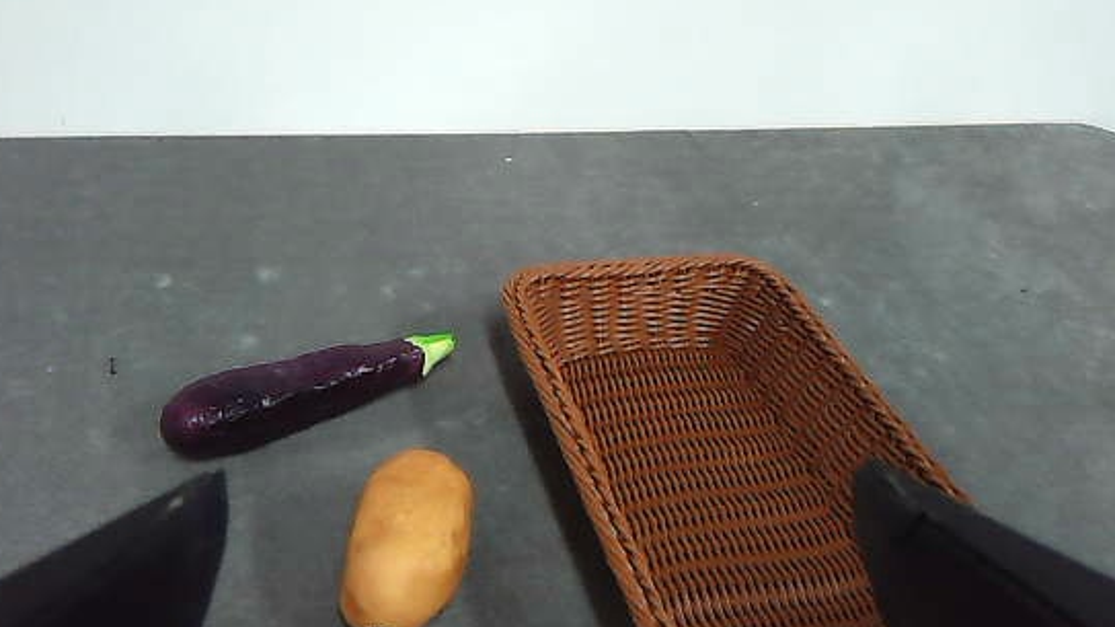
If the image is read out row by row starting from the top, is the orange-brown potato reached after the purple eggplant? yes
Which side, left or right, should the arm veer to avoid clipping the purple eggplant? right
